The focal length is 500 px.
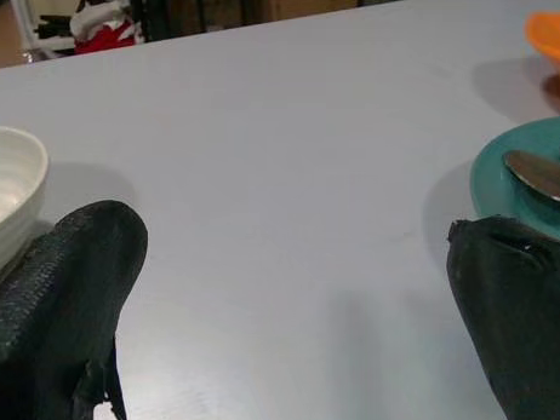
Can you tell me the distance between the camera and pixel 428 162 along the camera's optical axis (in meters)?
0.361

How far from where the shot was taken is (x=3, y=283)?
0.066 metres

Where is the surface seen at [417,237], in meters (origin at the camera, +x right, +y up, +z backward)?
(0.080, -0.016, -0.296)

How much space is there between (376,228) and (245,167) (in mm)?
113

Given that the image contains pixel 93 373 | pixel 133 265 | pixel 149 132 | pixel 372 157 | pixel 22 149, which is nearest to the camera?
pixel 93 373

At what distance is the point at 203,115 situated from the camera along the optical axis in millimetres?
442

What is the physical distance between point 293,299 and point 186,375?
0.223ft

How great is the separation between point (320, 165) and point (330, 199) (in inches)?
1.70

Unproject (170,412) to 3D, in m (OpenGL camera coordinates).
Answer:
(-0.047, -0.087, -0.213)

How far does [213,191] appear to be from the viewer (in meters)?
0.345

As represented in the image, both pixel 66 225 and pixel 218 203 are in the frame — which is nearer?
pixel 66 225

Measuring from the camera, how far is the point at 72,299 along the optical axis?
0.069m

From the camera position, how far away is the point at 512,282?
0.082 meters

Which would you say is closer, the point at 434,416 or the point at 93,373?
the point at 93,373

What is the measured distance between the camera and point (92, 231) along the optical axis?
81mm

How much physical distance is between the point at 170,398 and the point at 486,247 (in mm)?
171

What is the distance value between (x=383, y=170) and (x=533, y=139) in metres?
0.097

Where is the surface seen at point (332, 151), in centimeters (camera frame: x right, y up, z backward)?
(4.0, 4.5, -38.0)

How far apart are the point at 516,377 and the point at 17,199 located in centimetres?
29.5

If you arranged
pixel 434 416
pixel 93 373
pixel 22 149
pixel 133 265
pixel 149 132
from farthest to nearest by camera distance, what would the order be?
pixel 149 132 > pixel 22 149 > pixel 434 416 > pixel 133 265 > pixel 93 373

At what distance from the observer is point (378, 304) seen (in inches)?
10.17

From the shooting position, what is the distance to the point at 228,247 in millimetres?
296
